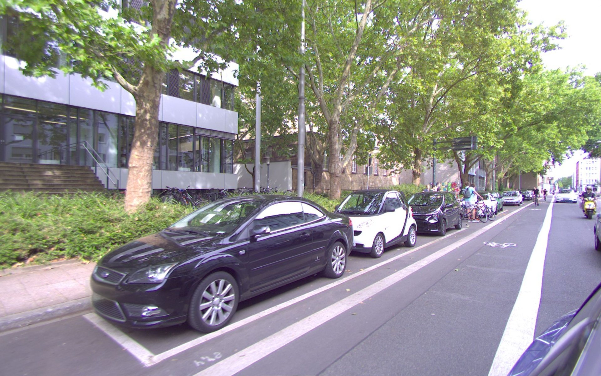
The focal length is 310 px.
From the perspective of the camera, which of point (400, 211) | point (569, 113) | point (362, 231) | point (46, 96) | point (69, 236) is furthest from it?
point (569, 113)

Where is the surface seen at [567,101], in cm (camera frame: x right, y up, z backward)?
(2479, 722, -2837)

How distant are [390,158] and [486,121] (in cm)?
1433

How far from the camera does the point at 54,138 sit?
895 inches

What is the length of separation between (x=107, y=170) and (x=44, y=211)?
19.3 ft

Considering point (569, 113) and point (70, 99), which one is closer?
point (70, 99)

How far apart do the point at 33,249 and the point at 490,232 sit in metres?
12.8

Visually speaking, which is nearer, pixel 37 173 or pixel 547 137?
pixel 37 173

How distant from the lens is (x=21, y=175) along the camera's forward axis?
1106cm

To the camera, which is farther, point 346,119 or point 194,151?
point 194,151

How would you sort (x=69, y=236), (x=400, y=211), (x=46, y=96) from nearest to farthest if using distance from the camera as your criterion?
(x=69, y=236) → (x=400, y=211) → (x=46, y=96)

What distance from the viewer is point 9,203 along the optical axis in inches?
243

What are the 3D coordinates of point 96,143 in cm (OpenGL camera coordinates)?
(-1188, 232, -1849)

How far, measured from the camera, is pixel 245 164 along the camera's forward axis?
123 feet

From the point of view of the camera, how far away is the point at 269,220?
6008mm

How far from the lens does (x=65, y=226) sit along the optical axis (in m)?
5.80

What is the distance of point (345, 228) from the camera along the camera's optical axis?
18.6 ft

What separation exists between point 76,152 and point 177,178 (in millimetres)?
7097

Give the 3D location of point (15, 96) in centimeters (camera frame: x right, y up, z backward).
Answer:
(-1358, 410, -1504)

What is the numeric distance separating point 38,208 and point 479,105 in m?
22.5

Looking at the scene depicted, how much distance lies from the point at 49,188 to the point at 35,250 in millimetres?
6659

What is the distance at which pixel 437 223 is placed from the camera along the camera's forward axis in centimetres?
1022

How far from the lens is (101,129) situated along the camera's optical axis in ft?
61.8
